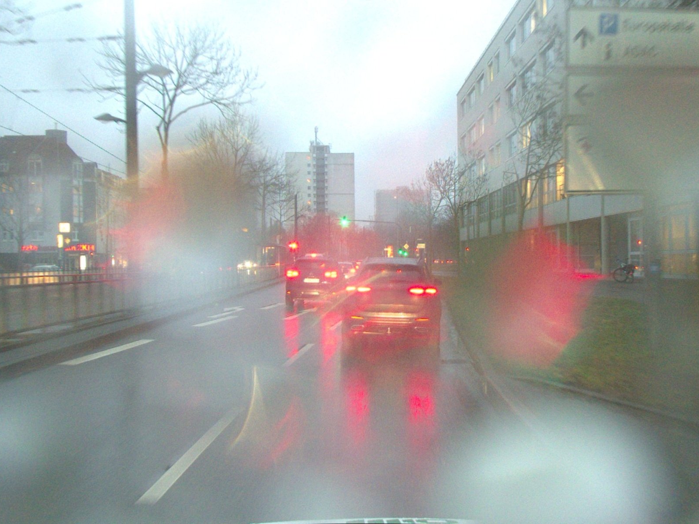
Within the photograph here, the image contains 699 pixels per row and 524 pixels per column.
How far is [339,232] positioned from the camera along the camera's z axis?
1246cm

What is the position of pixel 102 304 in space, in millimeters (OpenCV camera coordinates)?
(-5187, 855, 14931)

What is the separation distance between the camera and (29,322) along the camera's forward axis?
37.8 ft

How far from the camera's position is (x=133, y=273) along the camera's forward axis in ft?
57.1

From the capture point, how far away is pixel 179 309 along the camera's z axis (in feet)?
64.2

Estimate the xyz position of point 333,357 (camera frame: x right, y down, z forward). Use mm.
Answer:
(-273, 1568, 12194)

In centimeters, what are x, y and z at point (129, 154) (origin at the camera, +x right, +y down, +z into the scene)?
(-557, -259, 1795)

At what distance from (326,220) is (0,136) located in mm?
5622

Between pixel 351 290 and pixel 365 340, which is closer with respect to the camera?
pixel 365 340

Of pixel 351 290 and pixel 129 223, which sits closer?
pixel 351 290

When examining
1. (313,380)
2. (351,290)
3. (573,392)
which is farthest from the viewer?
(351,290)

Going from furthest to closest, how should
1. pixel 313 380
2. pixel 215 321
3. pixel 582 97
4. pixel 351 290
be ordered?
pixel 215 321, pixel 351 290, pixel 313 380, pixel 582 97

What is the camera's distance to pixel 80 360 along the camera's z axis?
10.5 m

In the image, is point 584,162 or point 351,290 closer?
point 584,162

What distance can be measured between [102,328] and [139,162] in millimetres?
5581

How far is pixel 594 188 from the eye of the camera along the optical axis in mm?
9928

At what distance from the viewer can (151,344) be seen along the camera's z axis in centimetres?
1277

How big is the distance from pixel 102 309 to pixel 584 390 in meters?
10.5

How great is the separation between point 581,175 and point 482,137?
1.49 metres

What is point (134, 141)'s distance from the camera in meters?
18.0

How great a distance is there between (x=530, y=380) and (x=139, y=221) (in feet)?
39.2

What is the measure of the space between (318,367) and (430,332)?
79.3 inches

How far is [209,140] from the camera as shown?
125 feet
